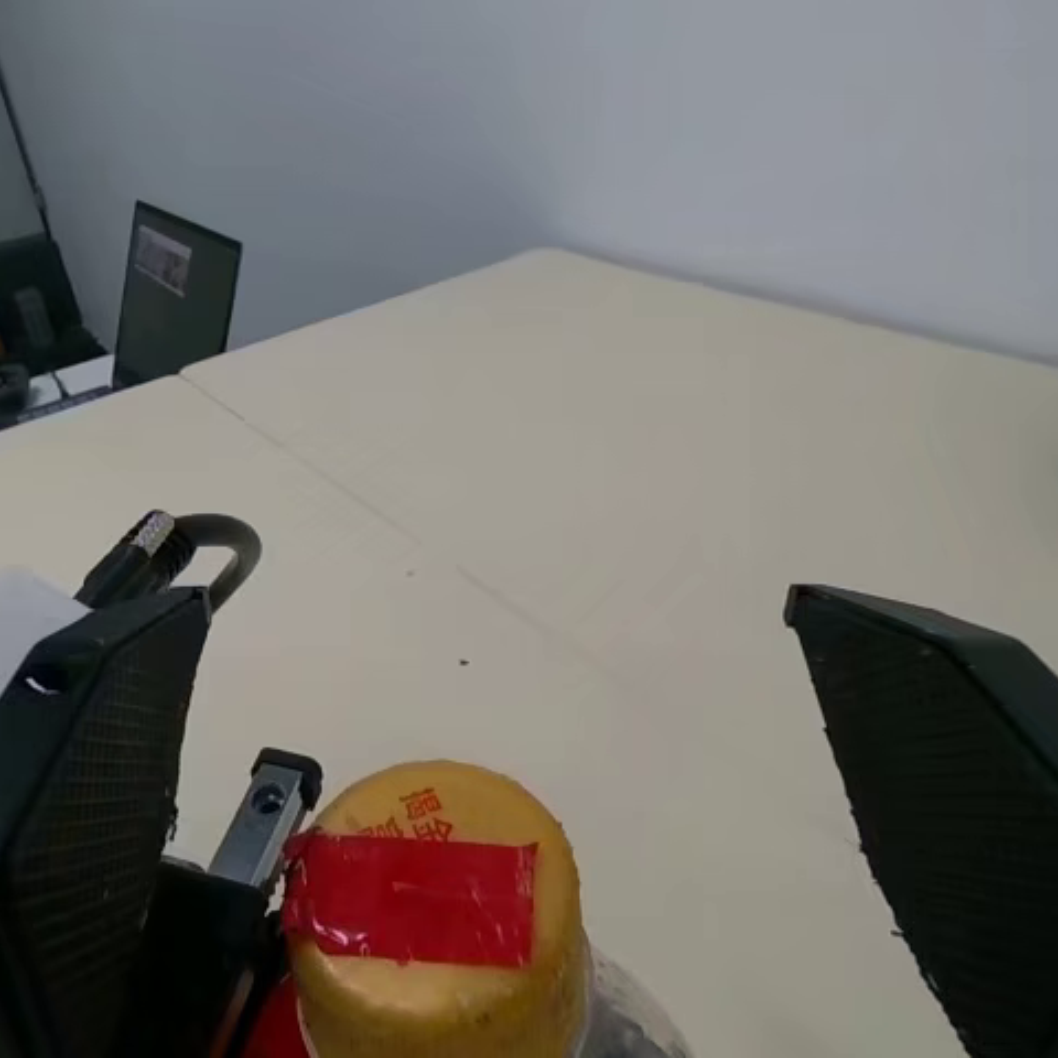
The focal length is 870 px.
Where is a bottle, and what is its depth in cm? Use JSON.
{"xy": [497, 975], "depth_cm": 8.3}
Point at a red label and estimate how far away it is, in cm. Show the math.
Pixel: (380, 898)
Edges: (288, 893), (532, 907)
Span in pixels = sqrt((532 - 288)**2 + (907 - 893)**2) = 244 px
Actual span ~ 2.6 cm
Distance from the camera = focal length * actual span / span in pixels = 870 * 2.6 / 244 = 9.3 cm
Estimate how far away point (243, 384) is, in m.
0.66
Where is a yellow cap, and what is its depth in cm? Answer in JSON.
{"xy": [369, 1008], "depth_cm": 8.3}
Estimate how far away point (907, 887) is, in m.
0.08
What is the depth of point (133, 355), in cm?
99.2
